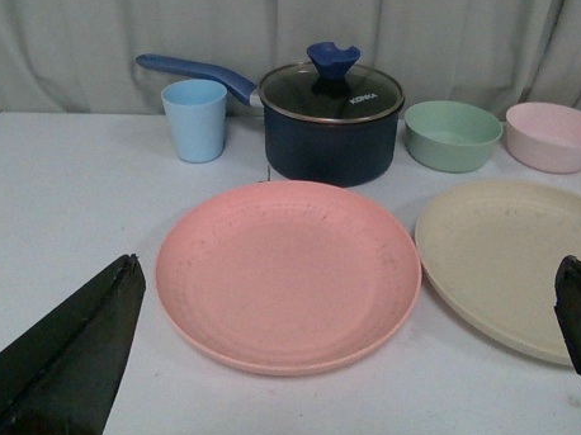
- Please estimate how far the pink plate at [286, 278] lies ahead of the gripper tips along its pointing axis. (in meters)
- 0.259 m
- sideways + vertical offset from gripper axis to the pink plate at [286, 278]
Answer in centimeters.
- left: 1.4 cm and down: 25.4 cm
